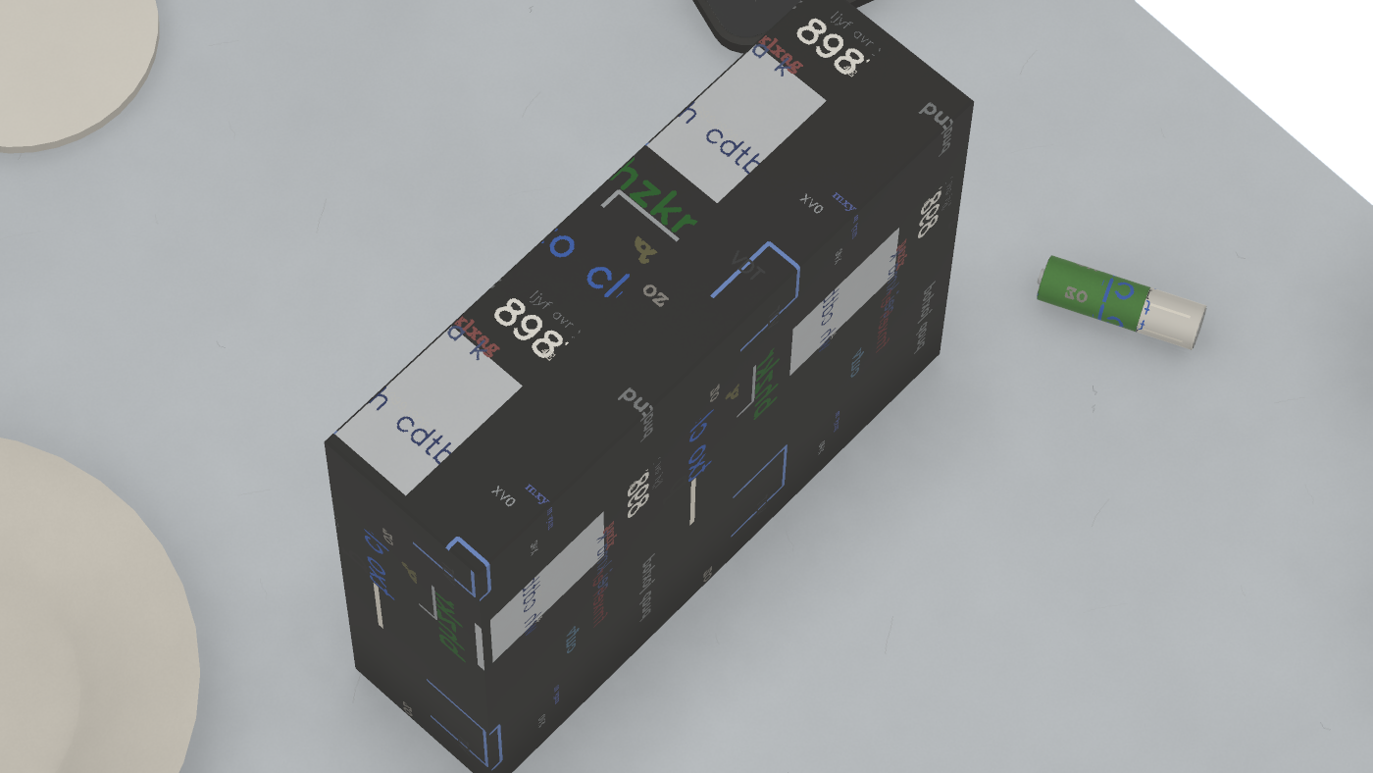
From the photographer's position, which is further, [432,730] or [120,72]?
[120,72]

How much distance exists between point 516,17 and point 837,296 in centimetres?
21.6

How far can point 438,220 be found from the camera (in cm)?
138.5

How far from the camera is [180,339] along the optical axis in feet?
4.480

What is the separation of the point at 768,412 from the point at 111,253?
0.233 meters

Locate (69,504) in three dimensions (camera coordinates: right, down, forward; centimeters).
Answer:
(-18.2, 3.5, 132.5)

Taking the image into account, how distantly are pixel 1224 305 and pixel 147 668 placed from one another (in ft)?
1.135

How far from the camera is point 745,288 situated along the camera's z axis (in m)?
1.202

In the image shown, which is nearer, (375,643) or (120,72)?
(375,643)

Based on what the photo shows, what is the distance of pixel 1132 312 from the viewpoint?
136.0cm

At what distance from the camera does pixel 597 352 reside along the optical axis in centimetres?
119.3

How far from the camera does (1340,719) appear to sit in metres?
1.314

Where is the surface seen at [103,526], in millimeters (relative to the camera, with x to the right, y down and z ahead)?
(-172, 41, 1322)

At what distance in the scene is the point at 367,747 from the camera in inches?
51.45

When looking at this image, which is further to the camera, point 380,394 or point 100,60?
point 100,60

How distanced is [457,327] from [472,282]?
181 millimetres

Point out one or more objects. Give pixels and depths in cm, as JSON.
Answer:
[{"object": "box", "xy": [649, 384], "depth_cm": 118.9}]

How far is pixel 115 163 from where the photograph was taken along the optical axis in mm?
1393
